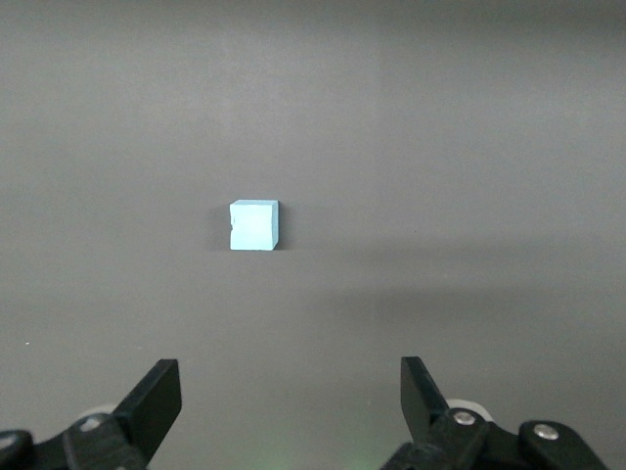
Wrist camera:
Question: Looking at the gripper, is the blue block located at (x=252, y=215) off to its left or its right?
Answer: left

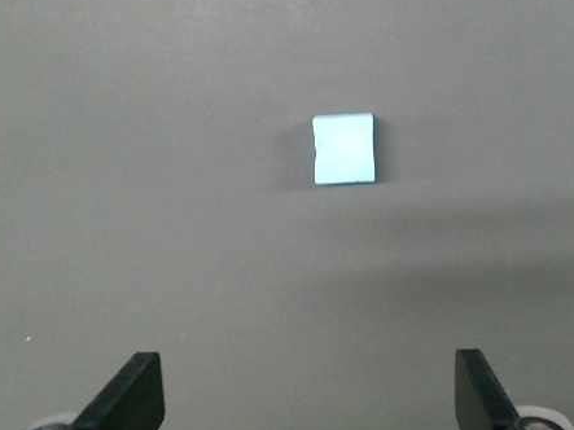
Question: Looking at the gripper, is the blue block located at (x=345, y=161) off to its left or its right?
Answer: right

